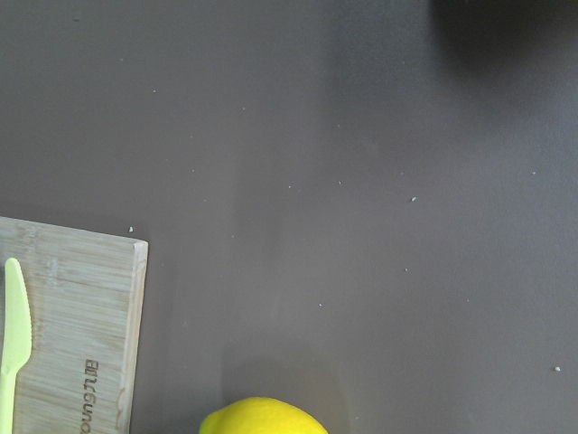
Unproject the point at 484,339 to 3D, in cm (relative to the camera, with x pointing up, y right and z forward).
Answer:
(-7.4, 11.6, 25.0)

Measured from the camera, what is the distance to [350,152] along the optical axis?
0.265 m

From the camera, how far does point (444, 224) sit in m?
0.254

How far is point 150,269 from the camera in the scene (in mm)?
296

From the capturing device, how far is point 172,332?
0.293 metres

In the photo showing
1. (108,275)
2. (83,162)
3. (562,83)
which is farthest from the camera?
(83,162)

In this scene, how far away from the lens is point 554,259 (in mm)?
241

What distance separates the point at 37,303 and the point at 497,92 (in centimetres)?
33.4

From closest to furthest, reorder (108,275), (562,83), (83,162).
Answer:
(562,83) < (108,275) < (83,162)

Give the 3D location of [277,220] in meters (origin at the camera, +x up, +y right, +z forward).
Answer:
(-0.003, -0.008, 0.276)

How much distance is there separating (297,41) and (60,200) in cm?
20.7

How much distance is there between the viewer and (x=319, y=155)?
269 millimetres

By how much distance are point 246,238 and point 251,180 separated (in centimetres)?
3.9

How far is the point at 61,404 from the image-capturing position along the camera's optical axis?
293mm

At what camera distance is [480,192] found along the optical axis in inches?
9.81

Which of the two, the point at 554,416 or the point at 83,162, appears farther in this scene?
the point at 83,162

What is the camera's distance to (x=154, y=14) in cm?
29.4

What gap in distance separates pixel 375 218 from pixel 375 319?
64 millimetres

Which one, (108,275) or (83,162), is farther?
(83,162)

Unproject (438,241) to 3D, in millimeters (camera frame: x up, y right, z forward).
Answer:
(-16, 90, 255)

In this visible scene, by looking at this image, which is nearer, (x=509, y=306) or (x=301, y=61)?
(x=509, y=306)

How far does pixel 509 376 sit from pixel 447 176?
124 millimetres

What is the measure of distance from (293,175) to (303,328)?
0.100m
